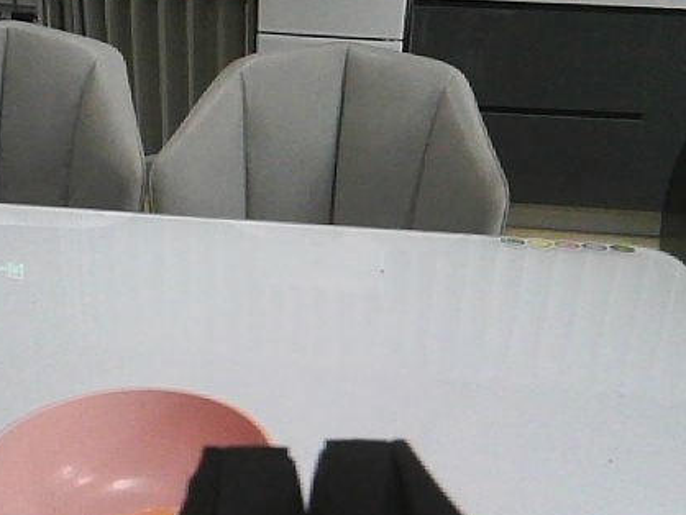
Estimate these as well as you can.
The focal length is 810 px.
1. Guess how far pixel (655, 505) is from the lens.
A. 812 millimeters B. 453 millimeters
B.
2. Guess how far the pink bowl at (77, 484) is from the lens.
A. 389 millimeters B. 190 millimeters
A.
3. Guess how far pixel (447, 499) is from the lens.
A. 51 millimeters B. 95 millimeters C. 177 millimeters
B.
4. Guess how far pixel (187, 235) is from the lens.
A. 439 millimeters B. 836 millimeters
B.
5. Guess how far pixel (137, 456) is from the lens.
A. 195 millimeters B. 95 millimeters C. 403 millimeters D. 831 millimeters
C.
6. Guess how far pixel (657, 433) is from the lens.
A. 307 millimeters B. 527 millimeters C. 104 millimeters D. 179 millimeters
B.
